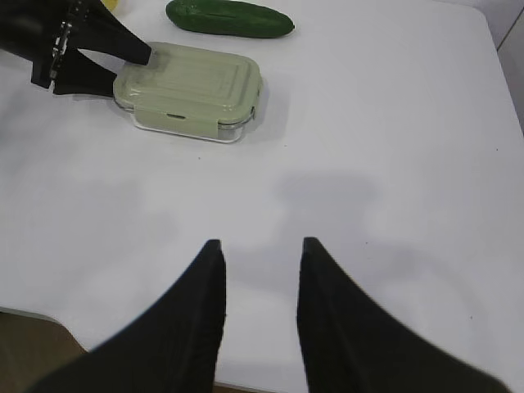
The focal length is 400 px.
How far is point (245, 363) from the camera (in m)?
0.317
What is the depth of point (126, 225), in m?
0.382
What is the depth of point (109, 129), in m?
0.450
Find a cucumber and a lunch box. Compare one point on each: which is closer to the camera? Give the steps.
Cucumber: at (230, 18), depth: about 53.8 cm
Lunch box: at (192, 91), depth: about 41.7 cm
Comparison: 41.7 < 53.8
Answer: lunch box
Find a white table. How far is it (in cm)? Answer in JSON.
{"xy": [385, 147], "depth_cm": 46.0}
